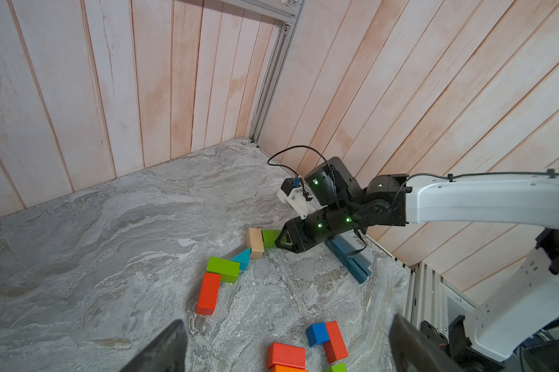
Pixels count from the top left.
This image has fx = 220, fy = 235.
* **sideways move to the red block located at (x=206, y=303):** left by 136mm
* **sideways move to the grey-blue slab located at (x=92, y=263):** left by 324mm
* **sideways move to the green block located at (x=224, y=267):** left by 121mm
* **forward TCP travel left to the grey-blue slab located at (x=92, y=263):** 222mm
